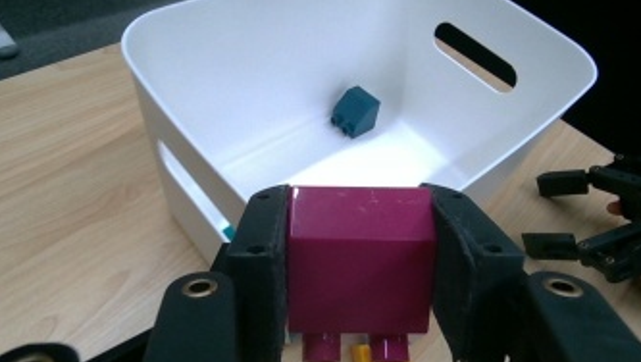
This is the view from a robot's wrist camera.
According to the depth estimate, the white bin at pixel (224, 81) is 12 inches from the camera.
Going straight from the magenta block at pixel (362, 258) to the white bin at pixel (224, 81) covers 9 inches.
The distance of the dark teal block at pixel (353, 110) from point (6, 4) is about 66 inches.
